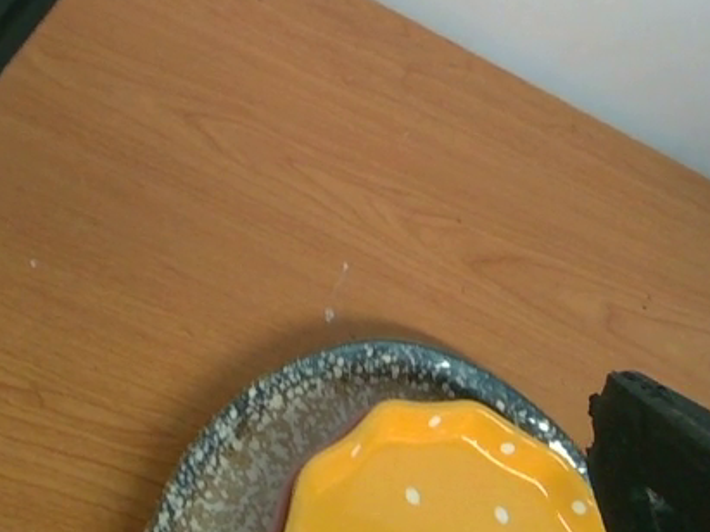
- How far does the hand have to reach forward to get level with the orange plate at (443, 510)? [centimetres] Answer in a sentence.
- Counting only the direction the gripper points, the orange plate at (443, 510) is ahead of the jaw tips by 14.1 centimetres.
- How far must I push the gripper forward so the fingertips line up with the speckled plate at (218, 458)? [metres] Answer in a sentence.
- The approach depth from the fingertips to the speckled plate at (218, 458) is about 0.144 metres.
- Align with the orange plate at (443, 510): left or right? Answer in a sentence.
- To bring the tool in line with the orange plate at (443, 510), nudge it right.
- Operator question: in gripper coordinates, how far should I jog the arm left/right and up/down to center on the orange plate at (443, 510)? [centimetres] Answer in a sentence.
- In gripper coordinates, pointing the fingers straight at the orange plate at (443, 510) calls for a shift of 7.8 centimetres right and 19.8 centimetres down.
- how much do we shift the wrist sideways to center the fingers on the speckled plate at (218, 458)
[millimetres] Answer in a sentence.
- The left/right displacement of the speckled plate at (218, 458) relative to the tool tip is 23 millimetres left.
